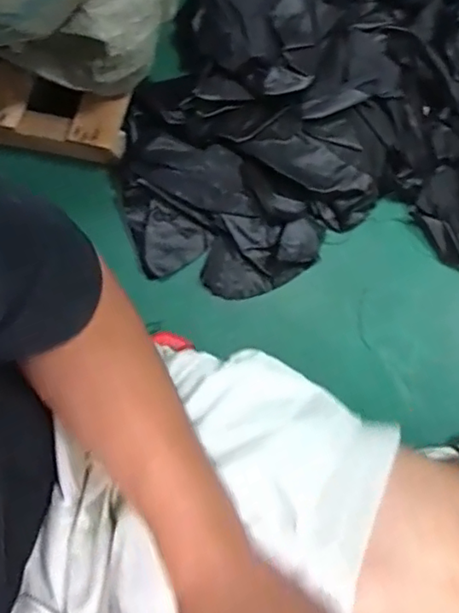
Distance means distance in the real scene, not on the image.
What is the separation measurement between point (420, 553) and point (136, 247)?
2.254 feet

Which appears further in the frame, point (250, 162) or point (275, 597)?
point (250, 162)

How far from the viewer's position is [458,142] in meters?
0.871

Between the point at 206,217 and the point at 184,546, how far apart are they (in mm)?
637

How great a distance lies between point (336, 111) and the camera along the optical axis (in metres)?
0.883

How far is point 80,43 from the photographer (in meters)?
0.722

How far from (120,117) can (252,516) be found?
0.697 metres

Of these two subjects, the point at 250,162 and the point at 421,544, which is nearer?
the point at 421,544

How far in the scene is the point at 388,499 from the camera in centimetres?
43.5

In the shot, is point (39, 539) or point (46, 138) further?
point (46, 138)

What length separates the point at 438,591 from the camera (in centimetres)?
40.0

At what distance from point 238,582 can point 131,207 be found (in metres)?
0.718

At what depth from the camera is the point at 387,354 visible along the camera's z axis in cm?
94.4

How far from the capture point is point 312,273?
94.3 centimetres

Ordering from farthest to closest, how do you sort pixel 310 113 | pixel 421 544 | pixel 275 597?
pixel 310 113, pixel 421 544, pixel 275 597

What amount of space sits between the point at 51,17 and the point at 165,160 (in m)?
0.307

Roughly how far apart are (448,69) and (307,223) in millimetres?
388

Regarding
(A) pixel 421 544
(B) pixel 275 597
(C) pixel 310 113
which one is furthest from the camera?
(C) pixel 310 113

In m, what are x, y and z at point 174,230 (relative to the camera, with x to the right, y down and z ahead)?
(-0.087, -0.138, 0.963)

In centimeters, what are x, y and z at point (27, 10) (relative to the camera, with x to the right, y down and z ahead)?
(-21.6, -32.3, 59.4)

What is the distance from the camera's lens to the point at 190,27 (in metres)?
0.979

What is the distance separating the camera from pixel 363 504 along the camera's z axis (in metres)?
0.419

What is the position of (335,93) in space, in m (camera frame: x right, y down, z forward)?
(0.180, -0.365, 0.879)
